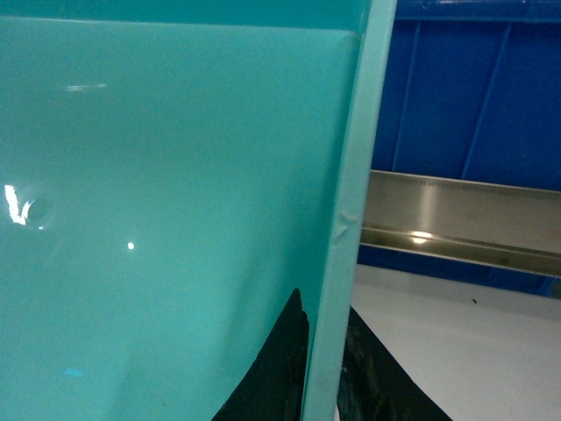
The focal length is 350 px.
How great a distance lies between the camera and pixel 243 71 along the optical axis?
0.528 ft

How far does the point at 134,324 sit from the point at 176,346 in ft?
0.071

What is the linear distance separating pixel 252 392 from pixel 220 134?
12.1 centimetres

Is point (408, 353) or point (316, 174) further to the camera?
point (408, 353)

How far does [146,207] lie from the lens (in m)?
0.160

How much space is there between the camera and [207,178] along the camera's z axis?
158 millimetres

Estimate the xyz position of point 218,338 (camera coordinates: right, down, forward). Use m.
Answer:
(-0.028, 0.050, 0.146)

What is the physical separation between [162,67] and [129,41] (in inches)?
0.94

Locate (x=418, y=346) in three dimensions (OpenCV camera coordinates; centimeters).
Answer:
(14.7, 14.4, 39.1)

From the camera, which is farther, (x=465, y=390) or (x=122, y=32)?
(x=465, y=390)

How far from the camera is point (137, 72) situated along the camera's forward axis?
0.169m

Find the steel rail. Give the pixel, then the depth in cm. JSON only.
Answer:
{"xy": [457, 219], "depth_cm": 35.1}

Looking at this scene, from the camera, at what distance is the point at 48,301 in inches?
6.30

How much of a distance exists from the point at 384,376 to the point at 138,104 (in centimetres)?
15.8

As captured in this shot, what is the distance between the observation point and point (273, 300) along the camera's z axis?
0.146 meters

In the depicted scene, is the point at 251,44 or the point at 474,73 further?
the point at 474,73

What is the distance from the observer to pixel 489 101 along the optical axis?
0.291 m

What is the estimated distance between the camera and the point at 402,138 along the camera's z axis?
1.084 ft
